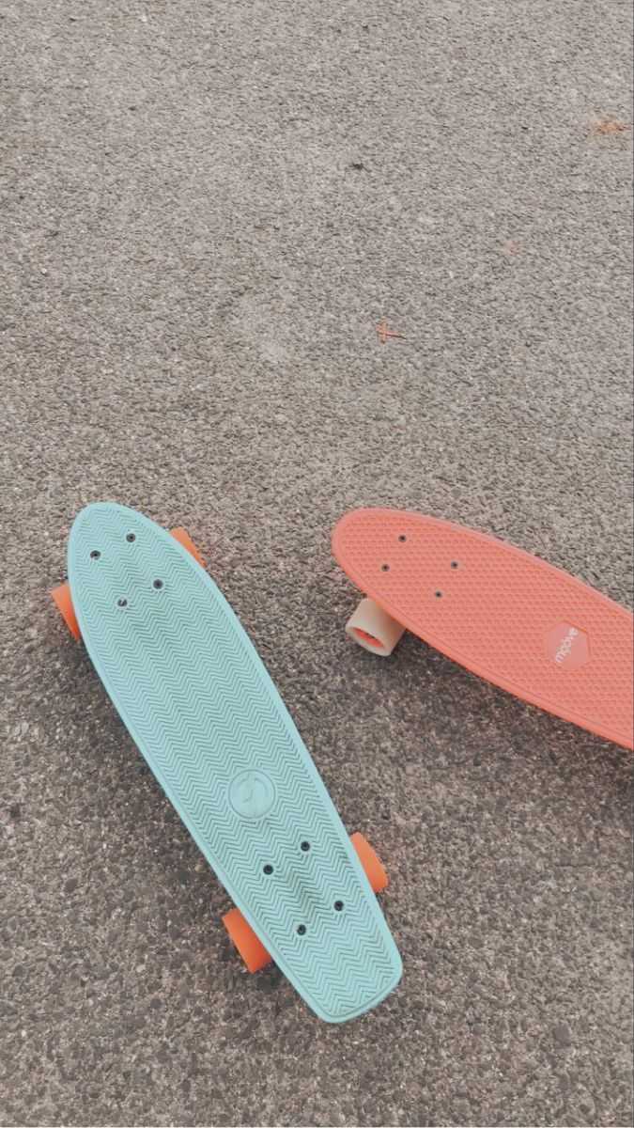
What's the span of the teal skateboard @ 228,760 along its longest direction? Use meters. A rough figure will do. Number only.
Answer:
0.54
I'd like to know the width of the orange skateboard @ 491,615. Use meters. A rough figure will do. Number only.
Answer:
0.13
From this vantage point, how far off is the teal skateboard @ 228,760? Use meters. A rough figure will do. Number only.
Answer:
1.05
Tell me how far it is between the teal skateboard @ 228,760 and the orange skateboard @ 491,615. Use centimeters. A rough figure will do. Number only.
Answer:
31
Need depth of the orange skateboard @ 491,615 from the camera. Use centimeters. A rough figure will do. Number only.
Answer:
115
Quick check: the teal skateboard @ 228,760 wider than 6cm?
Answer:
Yep.
